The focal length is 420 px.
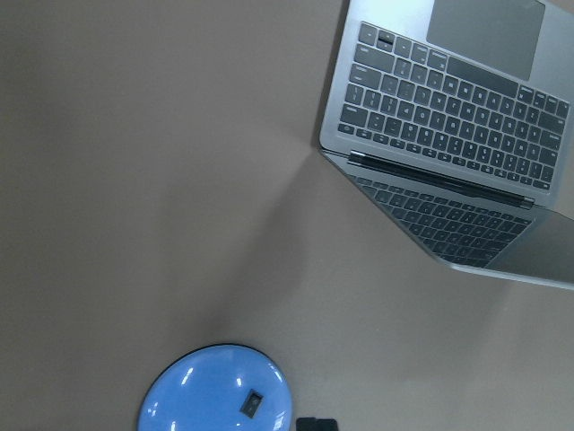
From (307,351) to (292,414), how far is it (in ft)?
0.214

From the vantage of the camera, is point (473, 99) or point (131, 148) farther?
point (473, 99)

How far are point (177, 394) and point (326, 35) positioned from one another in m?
0.346

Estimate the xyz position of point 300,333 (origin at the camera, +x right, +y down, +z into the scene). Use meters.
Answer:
(0.013, 0.113, 0.408)

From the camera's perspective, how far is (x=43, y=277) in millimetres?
331

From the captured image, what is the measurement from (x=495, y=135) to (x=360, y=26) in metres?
0.187

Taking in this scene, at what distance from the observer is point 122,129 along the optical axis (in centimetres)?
33.6

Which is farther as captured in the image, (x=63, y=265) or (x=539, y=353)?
(x=539, y=353)

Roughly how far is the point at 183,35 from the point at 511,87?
338 mm

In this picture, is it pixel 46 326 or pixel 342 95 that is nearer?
pixel 46 326

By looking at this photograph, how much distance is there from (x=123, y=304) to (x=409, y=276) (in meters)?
0.281

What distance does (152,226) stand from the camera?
352 millimetres

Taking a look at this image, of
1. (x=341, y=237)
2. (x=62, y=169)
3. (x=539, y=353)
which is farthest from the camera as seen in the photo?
(x=539, y=353)

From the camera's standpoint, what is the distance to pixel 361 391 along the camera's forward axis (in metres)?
0.438

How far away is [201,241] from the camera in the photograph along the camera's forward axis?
367 mm

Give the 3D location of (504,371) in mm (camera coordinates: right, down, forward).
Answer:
(261, 184, 499)

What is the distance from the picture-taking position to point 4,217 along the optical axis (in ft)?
1.040

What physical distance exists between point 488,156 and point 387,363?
0.244m

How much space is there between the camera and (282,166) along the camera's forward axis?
15.03 inches

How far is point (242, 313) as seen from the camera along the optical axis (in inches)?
15.22

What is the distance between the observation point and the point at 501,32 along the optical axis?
43.0 centimetres

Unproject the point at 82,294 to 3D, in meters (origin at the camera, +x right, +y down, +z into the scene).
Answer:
(-0.168, 0.062, 0.341)

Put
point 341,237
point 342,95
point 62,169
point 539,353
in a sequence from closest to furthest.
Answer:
point 62,169
point 342,95
point 341,237
point 539,353
